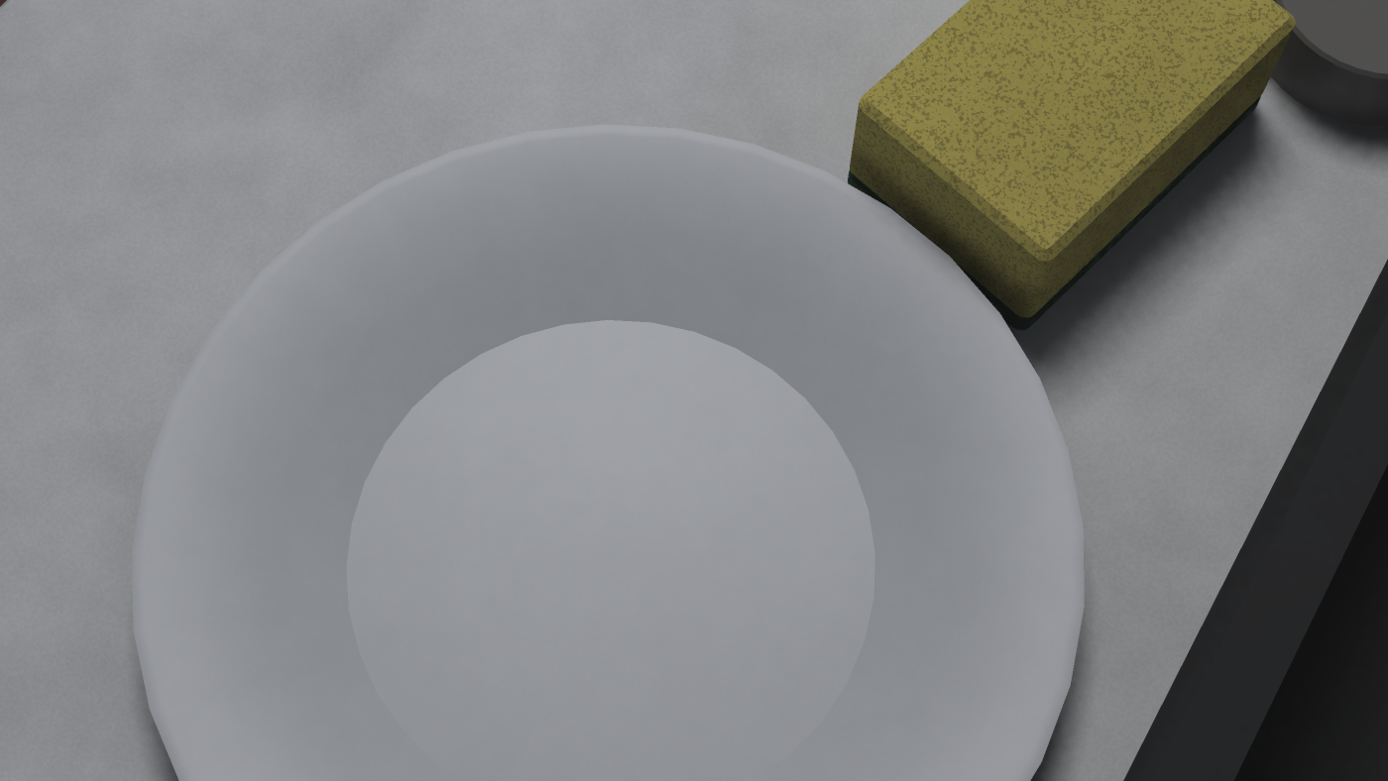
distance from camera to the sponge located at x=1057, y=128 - 498 mm
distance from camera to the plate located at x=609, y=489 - 501 mm
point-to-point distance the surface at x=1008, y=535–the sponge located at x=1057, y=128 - 94 mm
